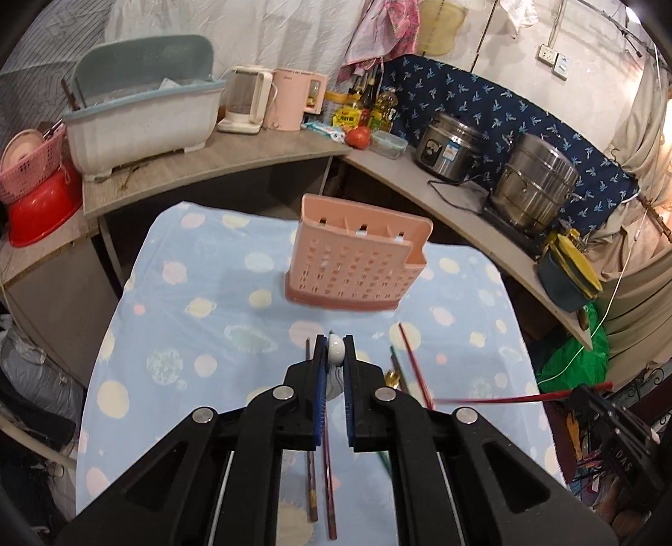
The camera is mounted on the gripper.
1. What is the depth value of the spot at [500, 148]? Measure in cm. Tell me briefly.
The spot at [500, 148] lies at roughly 96.2 cm from the camera.
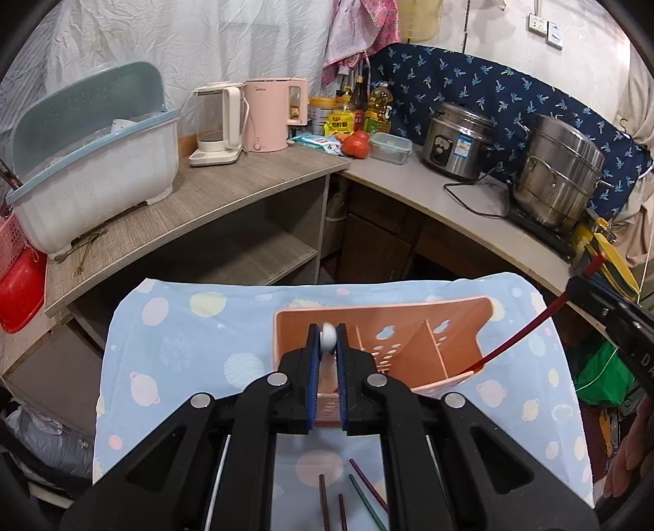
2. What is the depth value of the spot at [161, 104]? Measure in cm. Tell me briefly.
The spot at [161, 104] lies at roughly 38.7 cm from the camera.
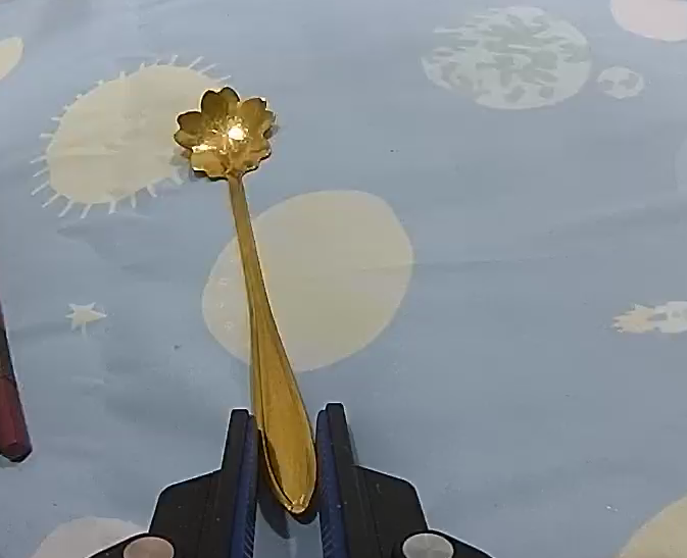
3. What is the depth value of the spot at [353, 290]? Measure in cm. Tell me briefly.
The spot at [353, 290] lies at roughly 14.5 cm from the camera.
